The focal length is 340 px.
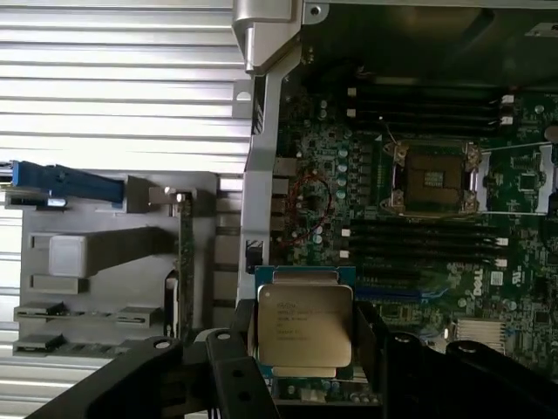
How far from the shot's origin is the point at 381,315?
34.8 cm

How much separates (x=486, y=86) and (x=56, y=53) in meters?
0.461

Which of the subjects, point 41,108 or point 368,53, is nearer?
point 368,53

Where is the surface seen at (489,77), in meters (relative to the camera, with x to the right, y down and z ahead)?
(0.197, -0.127, 0.316)

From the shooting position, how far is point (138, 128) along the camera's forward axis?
37.7 cm

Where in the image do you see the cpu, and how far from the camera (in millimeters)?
(304, 322), 135 millimeters

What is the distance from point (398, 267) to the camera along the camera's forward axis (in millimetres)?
346

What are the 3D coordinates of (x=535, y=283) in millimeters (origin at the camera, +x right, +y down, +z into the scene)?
(258, 70, 340)

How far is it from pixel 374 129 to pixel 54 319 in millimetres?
394

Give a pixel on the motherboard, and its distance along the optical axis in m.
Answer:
(331, 175), 0.350 m

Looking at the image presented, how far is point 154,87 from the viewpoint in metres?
0.375

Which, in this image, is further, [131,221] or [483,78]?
[131,221]

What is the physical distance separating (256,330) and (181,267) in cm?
17.8

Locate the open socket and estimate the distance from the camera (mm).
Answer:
(434,180), 341 mm

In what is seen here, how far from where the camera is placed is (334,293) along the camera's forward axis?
0.446ft

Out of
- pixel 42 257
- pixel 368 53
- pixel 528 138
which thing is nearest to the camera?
pixel 368 53

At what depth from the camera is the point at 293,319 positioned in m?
0.136

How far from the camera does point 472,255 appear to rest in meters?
0.340

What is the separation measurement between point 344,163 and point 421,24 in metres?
0.147

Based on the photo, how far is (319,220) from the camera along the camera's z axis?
350 mm
